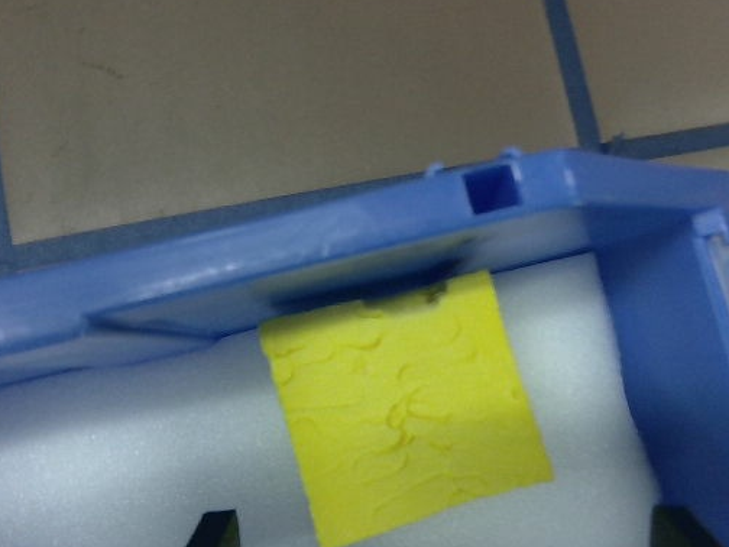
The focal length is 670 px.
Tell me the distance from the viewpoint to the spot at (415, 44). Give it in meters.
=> Its depth is about 0.269 m.
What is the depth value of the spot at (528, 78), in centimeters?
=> Estimated at 26.8 cm.
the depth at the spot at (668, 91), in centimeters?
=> Depth: 27.2 cm.
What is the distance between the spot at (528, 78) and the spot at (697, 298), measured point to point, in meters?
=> That's roughly 0.119 m.
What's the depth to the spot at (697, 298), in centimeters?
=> Around 19.3 cm.
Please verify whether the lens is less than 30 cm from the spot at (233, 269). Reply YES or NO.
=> YES
